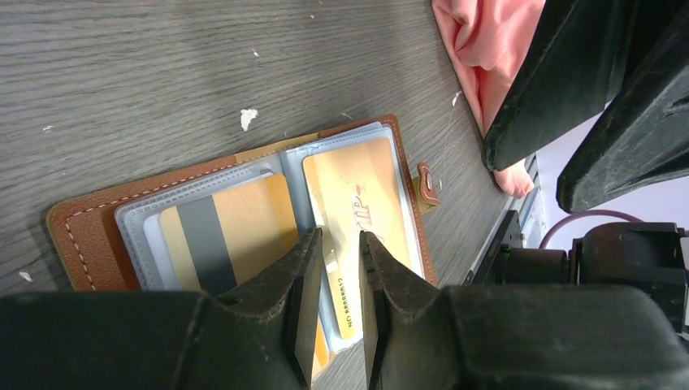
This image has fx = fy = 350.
[request] is the pink cloth @ (478, 49) closer than 100 millimeters to the camera
Yes or no?
[reply] no
[request] Camera-to-point at (176, 150) range? [millimetres]
[reply] 114
[request] Report the depth value at the card holder @ (90, 235). [millimetres]
[reply] 88
[request] Let me know the depth of the point at (408, 317). [millimetres]
[reply] 41
[request] From this vantage point, how far off is the grey wood-grain table @ (162, 65)? [millimetres]
[reply] 111
[request] Check if the point at (395, 229) is closer to camera than the point at (229, 183). Yes or no?
[reply] no
[request] Tell me the distance from the camera to the point at (421, 74). [millimetres]
[reply] 260
